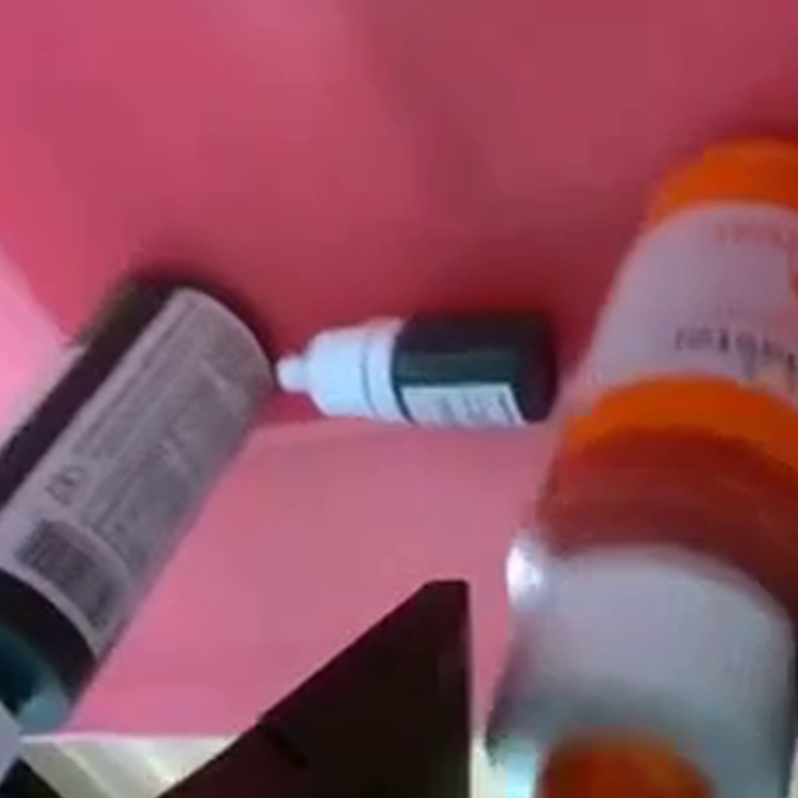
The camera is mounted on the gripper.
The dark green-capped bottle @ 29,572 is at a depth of 0.158 m.
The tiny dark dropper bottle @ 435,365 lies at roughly 0.182 m from the camera.
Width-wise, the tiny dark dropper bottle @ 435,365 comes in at 0.018 m.
